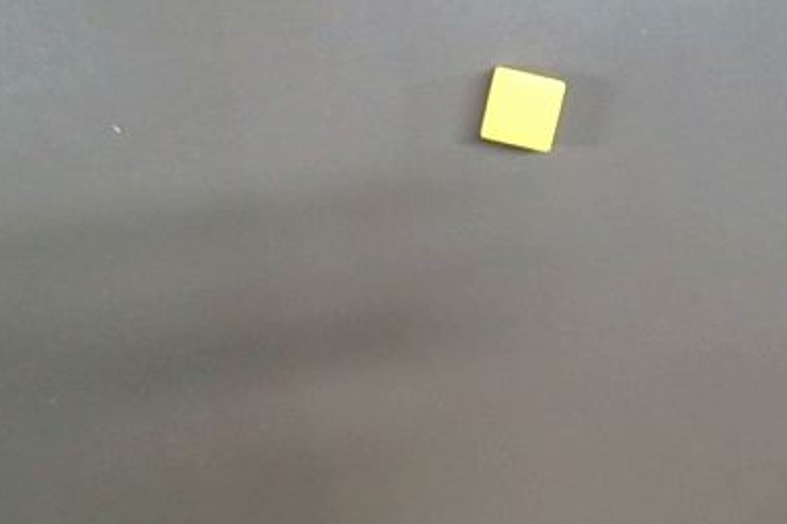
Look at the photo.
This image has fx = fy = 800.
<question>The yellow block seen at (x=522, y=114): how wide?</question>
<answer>Roughly 4.9 cm.</answer>
